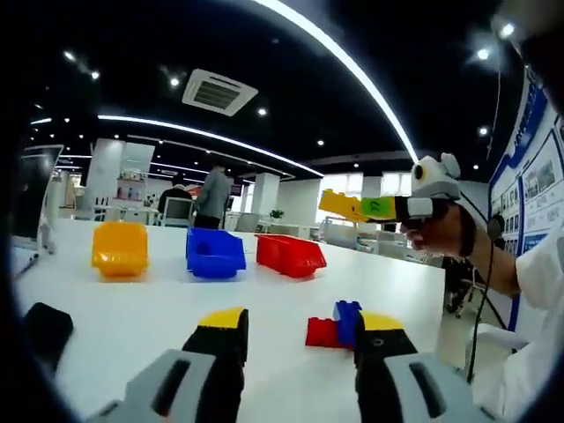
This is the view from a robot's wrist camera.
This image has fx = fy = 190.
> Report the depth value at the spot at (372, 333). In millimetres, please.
75 millimetres
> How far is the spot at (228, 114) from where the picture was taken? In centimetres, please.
248.0 centimetres
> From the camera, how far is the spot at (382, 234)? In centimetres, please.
216.9 centimetres
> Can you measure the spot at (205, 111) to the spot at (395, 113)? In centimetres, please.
322.5 centimetres
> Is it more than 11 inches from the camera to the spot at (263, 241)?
yes
